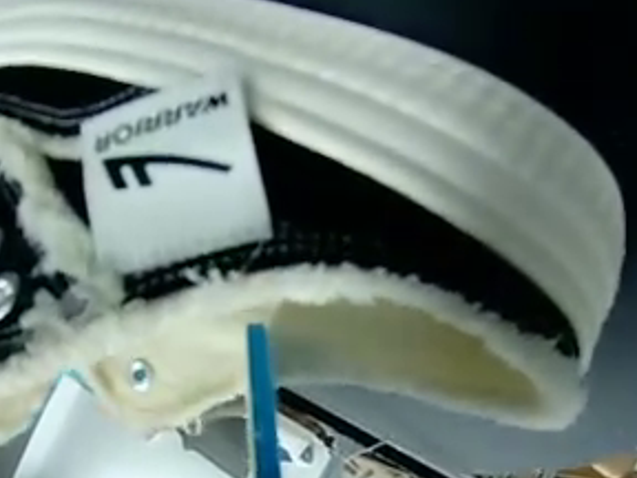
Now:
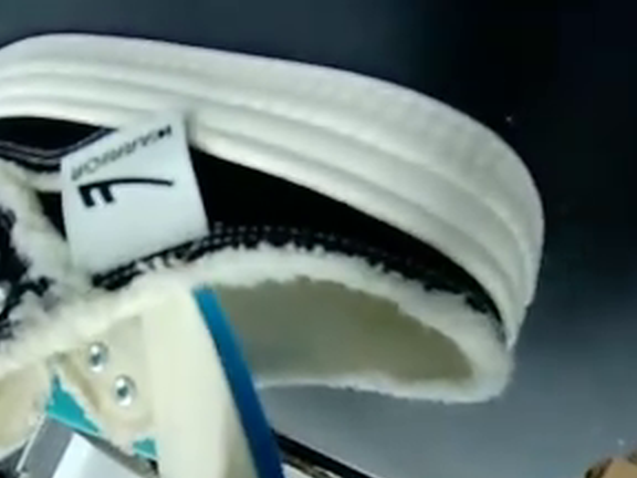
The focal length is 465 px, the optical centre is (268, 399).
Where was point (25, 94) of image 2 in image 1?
[36, 40]
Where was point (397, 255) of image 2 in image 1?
[489, 288]
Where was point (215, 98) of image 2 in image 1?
[276, 62]
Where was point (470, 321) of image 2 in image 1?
[557, 368]
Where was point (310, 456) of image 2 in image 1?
[305, 407]
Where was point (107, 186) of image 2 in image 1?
[141, 164]
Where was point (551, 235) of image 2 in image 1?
[626, 262]
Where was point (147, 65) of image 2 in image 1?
[190, 13]
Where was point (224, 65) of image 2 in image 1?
[290, 23]
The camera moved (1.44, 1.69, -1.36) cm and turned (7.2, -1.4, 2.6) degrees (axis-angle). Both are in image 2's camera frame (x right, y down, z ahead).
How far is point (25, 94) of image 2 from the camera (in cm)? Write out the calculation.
In image 1: (36, 40)
Lens distortion: too large to triangulate
Depth by eye ≈ 10.8 cm
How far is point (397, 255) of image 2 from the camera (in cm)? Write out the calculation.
In image 1: (489, 288)
Lens distortion: too large to triangulate
Depth by eye ≈ 8.7 cm
